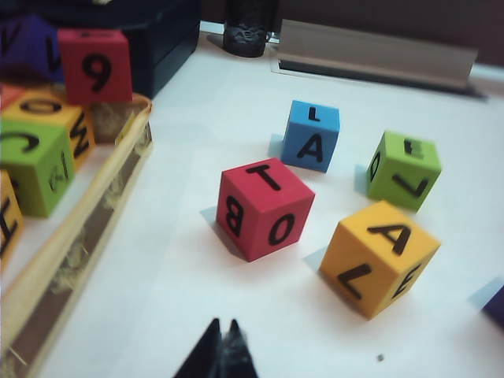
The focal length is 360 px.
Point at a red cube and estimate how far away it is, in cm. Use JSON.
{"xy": [264, 208], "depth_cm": 23.9}
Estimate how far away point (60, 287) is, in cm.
20.3
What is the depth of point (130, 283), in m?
0.236
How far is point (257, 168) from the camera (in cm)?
27.4
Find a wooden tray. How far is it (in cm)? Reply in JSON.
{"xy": [87, 221], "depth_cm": 22.2}
